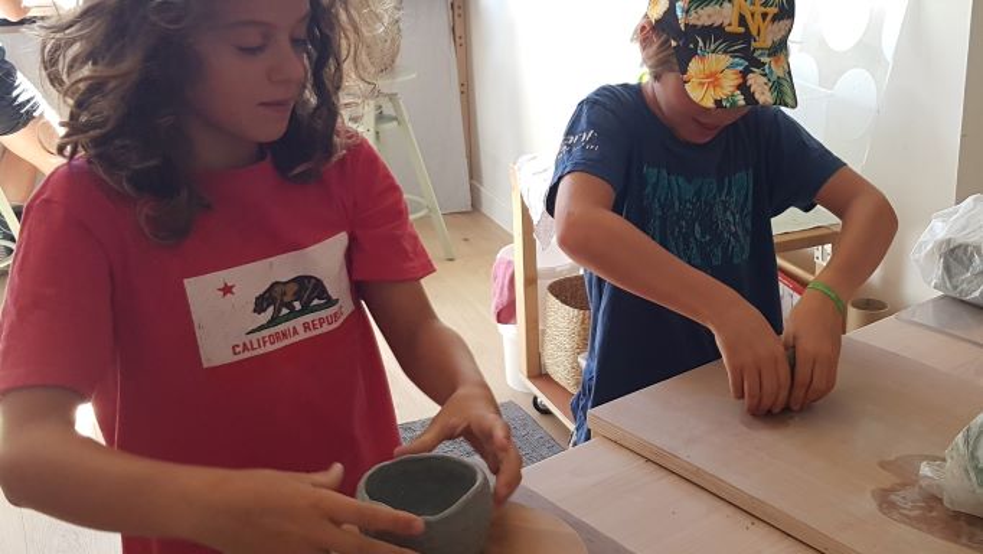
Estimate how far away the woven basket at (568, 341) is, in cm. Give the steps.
Edges: (576, 275), (570, 392)
Real span ≈ 25.8 cm
Span in the image = √((576 − 570)² + (392 − 275)²) = 117 px
Focal length ≈ 910 px
Depth = focal length × real span / span in the image = 910 × 25.8 / 117 = 200.7 cm
